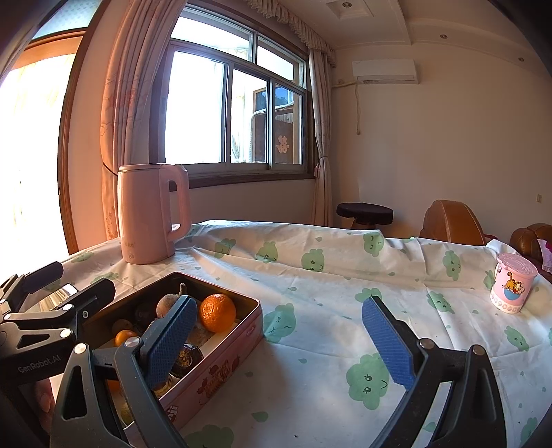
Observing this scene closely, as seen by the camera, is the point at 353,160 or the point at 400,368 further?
the point at 353,160

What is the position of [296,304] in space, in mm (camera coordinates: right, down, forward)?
(24, 91, 276)

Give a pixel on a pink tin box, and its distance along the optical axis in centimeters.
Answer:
(221, 365), 15.4 centimeters

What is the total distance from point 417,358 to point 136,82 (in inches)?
48.50

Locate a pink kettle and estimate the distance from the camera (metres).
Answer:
(152, 214), 0.386 metres

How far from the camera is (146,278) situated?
329 mm

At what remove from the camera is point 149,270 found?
36.5 cm

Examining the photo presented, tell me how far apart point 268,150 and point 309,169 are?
0.651 meters

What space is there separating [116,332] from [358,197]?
8.437 ft

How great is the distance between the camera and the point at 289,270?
372mm

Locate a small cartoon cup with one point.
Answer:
(512, 283)

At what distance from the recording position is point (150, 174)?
0.360 metres

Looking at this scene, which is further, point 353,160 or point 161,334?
point 353,160

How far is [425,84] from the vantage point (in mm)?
1460

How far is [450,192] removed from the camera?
5.540ft

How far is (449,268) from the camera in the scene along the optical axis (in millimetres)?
301

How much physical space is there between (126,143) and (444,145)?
2698 mm

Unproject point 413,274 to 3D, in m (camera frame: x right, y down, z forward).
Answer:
(0.244, 0.066, 0.323)

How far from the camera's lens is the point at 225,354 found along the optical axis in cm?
16.0

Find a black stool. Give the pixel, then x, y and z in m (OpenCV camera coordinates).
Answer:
(364,210), at (0.820, -0.255, 1.892)

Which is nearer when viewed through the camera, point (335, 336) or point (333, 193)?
point (335, 336)
